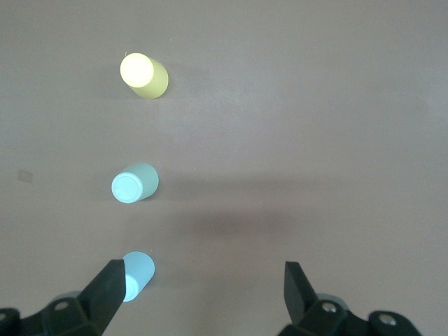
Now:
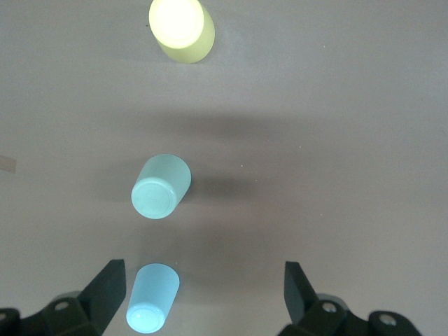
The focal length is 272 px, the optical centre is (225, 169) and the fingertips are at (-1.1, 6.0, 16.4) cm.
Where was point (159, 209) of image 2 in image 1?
[131, 195]
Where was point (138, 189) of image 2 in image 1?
[116, 181]
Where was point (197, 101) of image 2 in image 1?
[160, 124]
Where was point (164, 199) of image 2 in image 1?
[134, 187]
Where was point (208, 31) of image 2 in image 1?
[161, 77]
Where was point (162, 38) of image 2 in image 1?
[128, 82]
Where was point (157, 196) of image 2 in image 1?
[129, 185]
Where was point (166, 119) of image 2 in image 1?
[139, 137]
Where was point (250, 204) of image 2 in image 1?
[205, 198]
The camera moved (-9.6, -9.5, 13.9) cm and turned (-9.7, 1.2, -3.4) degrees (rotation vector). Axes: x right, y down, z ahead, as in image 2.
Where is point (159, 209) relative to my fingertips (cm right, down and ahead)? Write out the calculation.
Match in image 1: (131, 195)
Lens distortion: small
Without the rotation = (131, 195) rotated by (9.7, -1.2, 3.4) degrees = (125, 143)
Shift in y = 143 - 209 = -66 px
Pixels from centre = 143 - 169 = -26 px
Depth = (focal length × move down - pixels from centre × move ahead) / shift = (272 × (-9.5) - (-26) × 13.9) / (-66) = (-2584 - (-361.4)) / (-66) = -2222.6 / (-66) = 33.7 cm
Right of the camera = (x - centre x) × depth / focal length = (159 - 225) × 33.7 / 272 = -8.2 cm
Down from the camera = (y - centre y) × depth / focal length = (209 - 169) × 33.7 / 272 = 5.0 cm
From the fingertips = (right, down, depth) - fingertips = (-8.2, 5.0, 33.7) - (-1.1, 6.0, 16.4) = (-7.1, -1.0, 17.3) cm
Between the fingers? no
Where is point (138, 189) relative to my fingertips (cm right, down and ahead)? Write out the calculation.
Match in image 1: (116, 181)
Lens distortion: small
Without the rotation = (116, 181) rotated by (9.7, -1.2, 3.4) degrees = (109, 128)
Shift in y = 128 - 189 = -61 px
Pixels from centre = 128 - 169 = -41 px
Depth = (focal length × move down - pixels from centre × move ahead) / shift = (272 × (-9.5) - (-41) × 13.9) / (-61) = (-2584 - (-569.9)) / (-61) = -2014.1 / (-61) = 33.0 cm
Right of the camera ≈ -10.7 cm
Down from the camera ≈ 2.5 cm
From the fingertips = (right, down, depth) - fingertips = (-10.7, 2.5, 33.0) - (-1.1, 6.0, 16.4) = (-9.6, -3.5, 16.6) cm
Between the fingers? no
